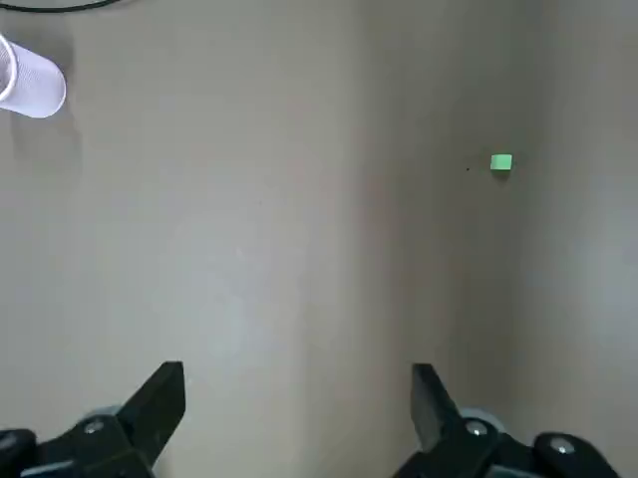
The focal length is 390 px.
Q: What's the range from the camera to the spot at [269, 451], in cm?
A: 61.7 cm.
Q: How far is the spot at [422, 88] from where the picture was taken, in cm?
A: 54.4 cm.
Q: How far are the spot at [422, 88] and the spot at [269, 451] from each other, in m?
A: 0.603 m.
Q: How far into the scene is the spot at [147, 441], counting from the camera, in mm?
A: 113 mm.
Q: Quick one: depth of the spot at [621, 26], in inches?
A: 21.0 in.
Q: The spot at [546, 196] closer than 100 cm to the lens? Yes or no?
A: Yes.
